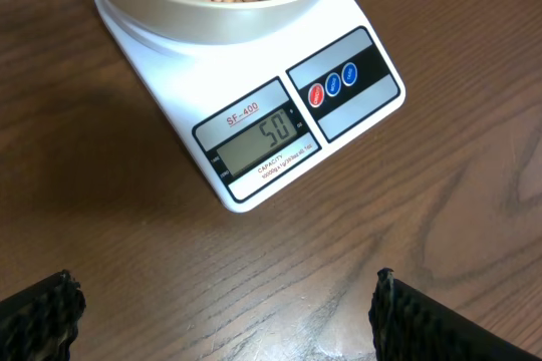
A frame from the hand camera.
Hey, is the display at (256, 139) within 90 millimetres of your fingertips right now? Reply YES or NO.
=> NO
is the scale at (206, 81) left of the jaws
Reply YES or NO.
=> YES
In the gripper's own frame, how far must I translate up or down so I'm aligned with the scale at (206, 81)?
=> up 0.039 metres
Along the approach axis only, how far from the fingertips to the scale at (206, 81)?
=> 0.135 metres
